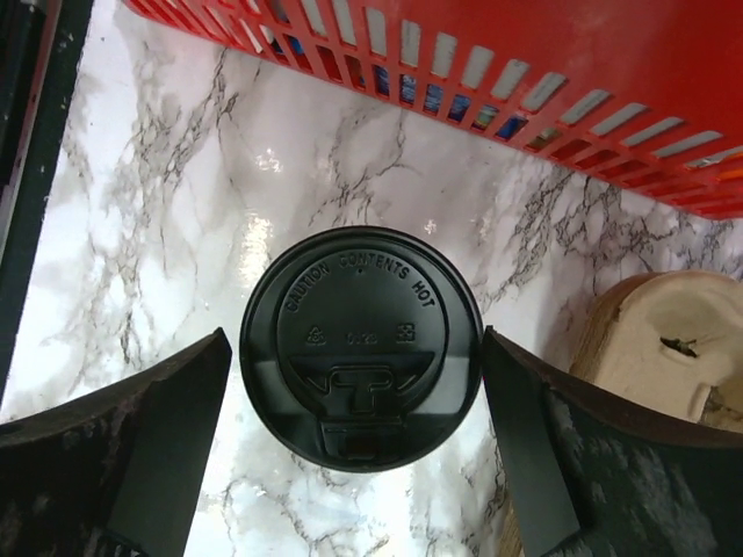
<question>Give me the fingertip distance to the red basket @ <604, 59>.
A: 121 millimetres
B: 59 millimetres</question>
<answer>A</answer>
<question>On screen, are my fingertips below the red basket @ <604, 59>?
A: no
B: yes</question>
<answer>B</answer>
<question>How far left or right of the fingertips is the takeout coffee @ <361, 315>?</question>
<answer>Right by 2 millimetres</answer>
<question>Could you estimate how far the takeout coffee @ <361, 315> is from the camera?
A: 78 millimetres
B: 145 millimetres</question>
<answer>B</answer>
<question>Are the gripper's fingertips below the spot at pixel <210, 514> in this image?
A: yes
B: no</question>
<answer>B</answer>
